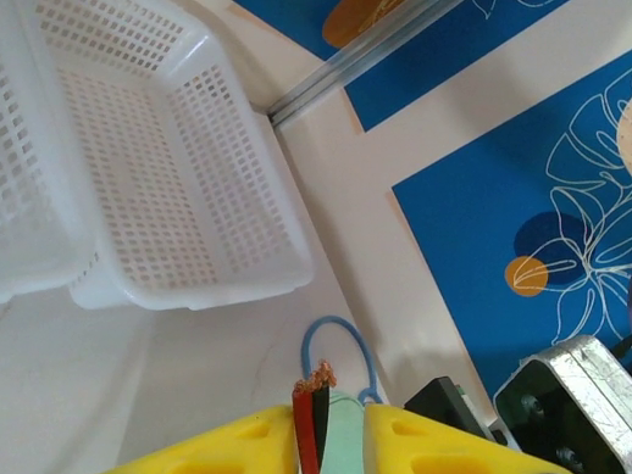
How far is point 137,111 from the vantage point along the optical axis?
1.863 ft

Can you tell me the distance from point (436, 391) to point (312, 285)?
52.9 centimetres

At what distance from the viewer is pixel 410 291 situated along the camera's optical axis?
81.1 centimetres

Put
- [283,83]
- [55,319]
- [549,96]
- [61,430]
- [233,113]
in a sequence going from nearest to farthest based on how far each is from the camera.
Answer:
[61,430] < [55,319] < [233,113] < [549,96] < [283,83]

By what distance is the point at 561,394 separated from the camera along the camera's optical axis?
0.140 meters

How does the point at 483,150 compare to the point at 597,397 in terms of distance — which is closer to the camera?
the point at 597,397

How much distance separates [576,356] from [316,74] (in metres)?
0.803

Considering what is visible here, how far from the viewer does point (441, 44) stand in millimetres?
791

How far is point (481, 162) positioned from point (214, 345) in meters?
0.505

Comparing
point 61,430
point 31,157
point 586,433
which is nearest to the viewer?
point 586,433

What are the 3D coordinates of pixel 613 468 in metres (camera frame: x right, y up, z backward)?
(0.082, -0.064, -0.127)

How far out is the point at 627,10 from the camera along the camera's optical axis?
66.2 centimetres

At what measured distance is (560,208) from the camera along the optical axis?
27.60 inches

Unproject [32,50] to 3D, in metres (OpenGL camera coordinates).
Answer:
(-0.204, 0.134, -0.349)

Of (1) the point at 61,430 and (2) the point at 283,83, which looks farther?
(2) the point at 283,83

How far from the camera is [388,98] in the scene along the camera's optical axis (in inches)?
32.92

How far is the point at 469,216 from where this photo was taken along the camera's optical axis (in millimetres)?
766

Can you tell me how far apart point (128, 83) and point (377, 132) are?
0.428 metres

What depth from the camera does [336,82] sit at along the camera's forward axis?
0.873 meters

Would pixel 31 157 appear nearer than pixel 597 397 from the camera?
No

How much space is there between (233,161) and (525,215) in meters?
0.446

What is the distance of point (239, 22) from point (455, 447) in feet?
2.324

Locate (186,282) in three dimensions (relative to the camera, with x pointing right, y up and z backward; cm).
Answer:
(-13.6, -4.7, -50.3)
